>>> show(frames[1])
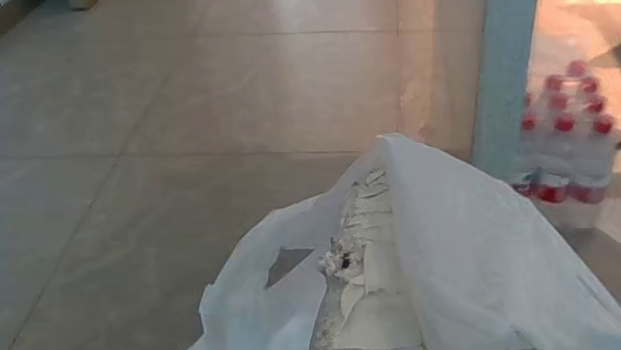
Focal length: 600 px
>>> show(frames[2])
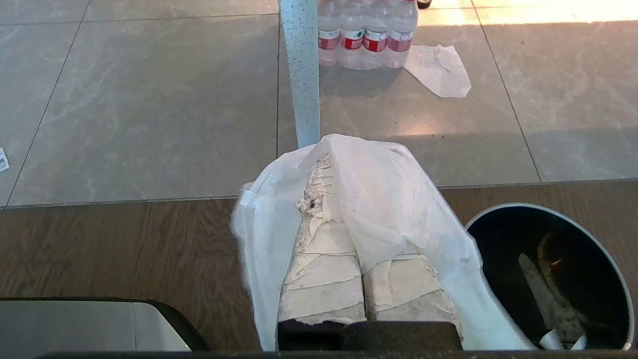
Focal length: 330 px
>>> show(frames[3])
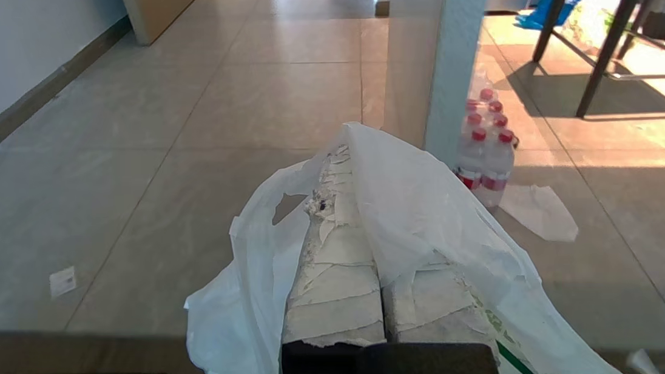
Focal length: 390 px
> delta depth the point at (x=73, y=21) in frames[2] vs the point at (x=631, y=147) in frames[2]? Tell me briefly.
by 0.20 m
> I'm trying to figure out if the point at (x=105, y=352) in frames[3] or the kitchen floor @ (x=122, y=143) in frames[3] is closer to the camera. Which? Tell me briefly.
the point at (x=105, y=352) in frames[3]
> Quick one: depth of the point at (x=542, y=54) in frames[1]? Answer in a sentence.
That's 1.16 m.
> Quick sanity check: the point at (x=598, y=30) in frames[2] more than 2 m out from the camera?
no
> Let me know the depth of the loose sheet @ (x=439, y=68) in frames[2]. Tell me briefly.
Depth: 0.94 m.
